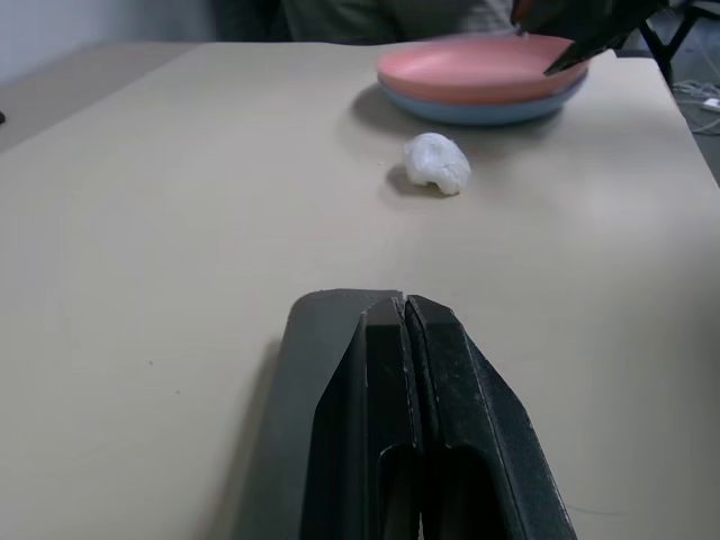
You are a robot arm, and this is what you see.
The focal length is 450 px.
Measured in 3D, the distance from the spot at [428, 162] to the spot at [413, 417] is 247 mm.
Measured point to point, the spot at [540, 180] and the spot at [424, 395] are 271 mm apart.
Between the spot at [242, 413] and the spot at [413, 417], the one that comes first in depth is the spot at [413, 417].
